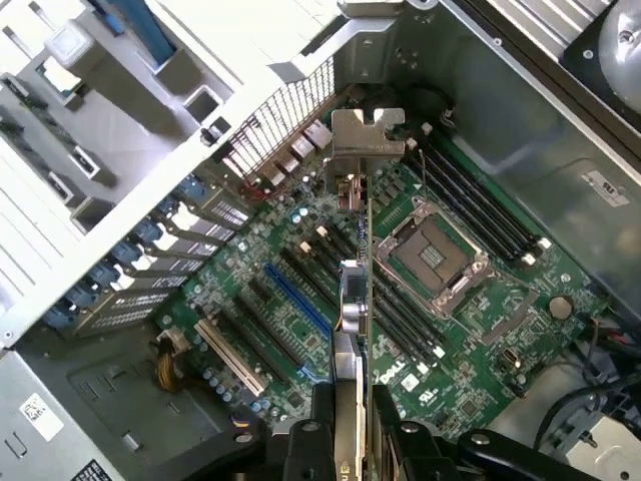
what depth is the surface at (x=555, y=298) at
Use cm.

Somewhere near 34.9 centimetres.

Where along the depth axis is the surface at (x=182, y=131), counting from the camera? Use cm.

About 40.9 centimetres from the camera.

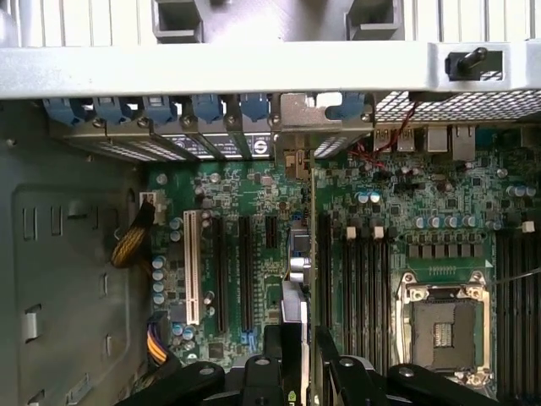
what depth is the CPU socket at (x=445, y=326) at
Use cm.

Somewhere near 26.5 centimetres.

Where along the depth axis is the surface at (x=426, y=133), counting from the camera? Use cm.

About 23.8 centimetres from the camera.

